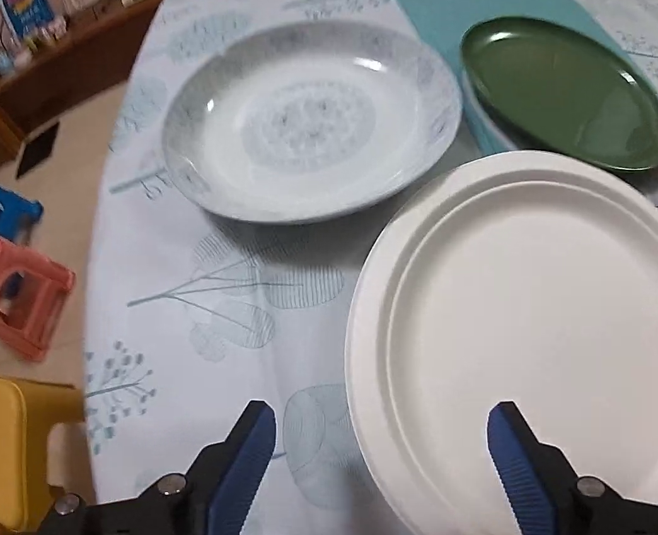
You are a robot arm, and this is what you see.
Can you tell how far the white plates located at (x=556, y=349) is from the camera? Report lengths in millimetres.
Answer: 148
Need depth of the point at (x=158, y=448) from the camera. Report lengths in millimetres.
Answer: 149
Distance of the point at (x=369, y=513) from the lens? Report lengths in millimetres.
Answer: 131
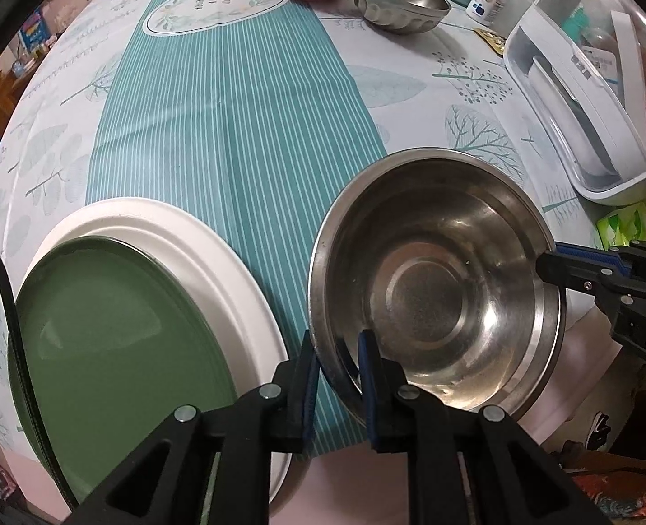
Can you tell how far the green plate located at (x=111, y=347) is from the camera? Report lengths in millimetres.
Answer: 115
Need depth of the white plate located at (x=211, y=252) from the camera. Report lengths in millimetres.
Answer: 136
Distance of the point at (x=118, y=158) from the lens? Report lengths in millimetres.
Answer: 160
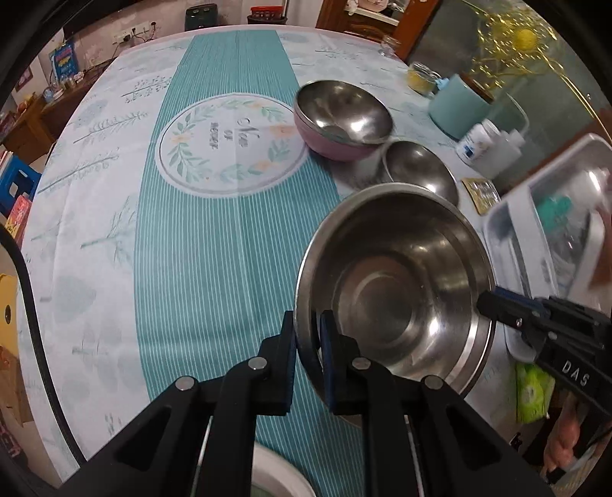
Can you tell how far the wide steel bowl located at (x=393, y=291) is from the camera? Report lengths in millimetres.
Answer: 165
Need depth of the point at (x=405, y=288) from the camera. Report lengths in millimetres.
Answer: 167
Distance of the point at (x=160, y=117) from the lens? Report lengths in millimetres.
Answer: 252
